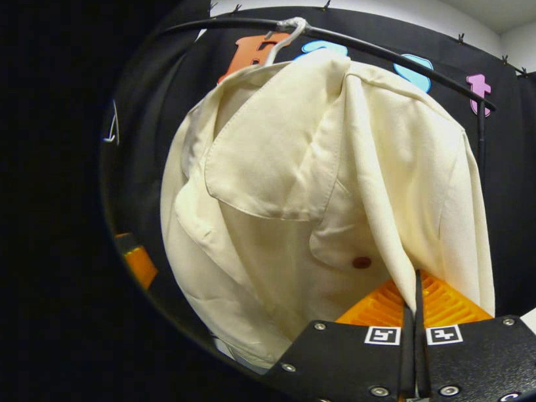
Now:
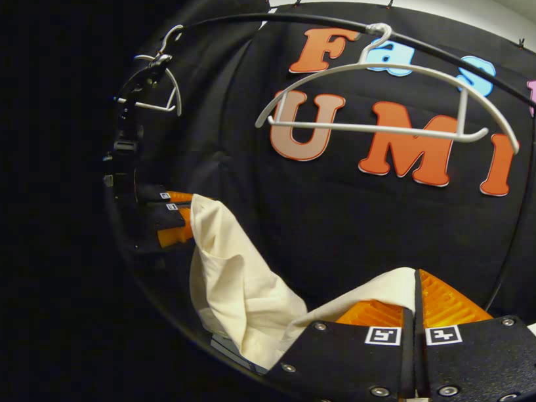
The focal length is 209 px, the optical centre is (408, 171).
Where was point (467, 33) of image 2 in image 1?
[405, 31]
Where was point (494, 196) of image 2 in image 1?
hidden
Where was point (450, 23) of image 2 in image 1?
[386, 20]
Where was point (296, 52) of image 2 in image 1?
[225, 64]
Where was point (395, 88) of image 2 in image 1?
hidden
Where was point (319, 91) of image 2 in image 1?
hidden
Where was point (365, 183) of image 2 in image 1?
hidden
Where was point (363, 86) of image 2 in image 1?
hidden
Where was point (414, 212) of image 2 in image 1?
hidden
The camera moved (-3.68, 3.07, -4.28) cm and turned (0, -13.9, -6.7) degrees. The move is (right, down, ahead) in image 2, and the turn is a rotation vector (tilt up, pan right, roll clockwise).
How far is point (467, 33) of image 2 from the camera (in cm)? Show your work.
Same point in image 1: (405, 31)
Lens distortion: too large to triangulate
Depth ≈ 86.9 cm
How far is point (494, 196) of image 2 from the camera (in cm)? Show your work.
Same point in image 1: hidden, so can't triangulate
Depth ≈ 96.6 cm
